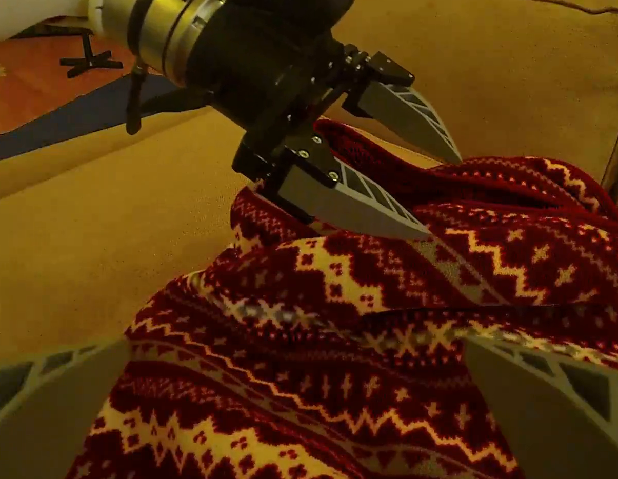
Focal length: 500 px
- Find the distance between the spot at 217,78 and the camera.
- 0.27 metres.
- does the spot at 156,241 sit closer to the lens than the spot at 337,81 does
Answer yes or no.
- No.
- What's the range from the camera to the spot at 409,31?
- 0.75 metres.
- Estimate the real-world distance between the spot at 143,476 and the spot at 337,81.
- 0.25 metres.
- Find the distance between the spot at 512,257 and the camera.
- 0.27 metres.
- Work out how far the spot at 552,333 is from the camera's viewpoint.
- 0.27 metres.
- depth from camera for the spot at 143,476
- 0.26 metres.
- How far is the spot at 552,333 to the spot at 409,31?
- 0.62 metres.
